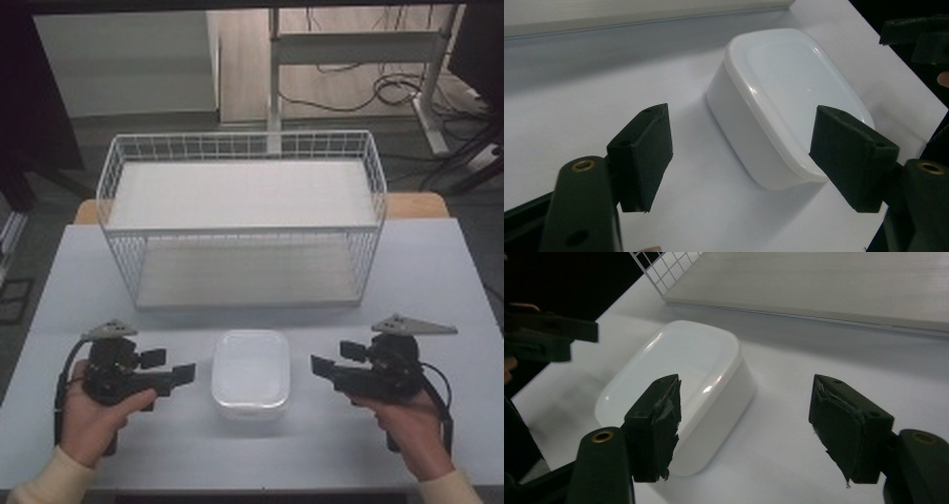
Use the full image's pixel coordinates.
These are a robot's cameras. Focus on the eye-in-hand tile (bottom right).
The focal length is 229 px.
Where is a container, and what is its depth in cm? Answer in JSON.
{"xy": [701, 409], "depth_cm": 16.4}
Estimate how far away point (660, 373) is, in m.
0.197
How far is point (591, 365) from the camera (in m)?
0.375
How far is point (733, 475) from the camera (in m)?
0.187
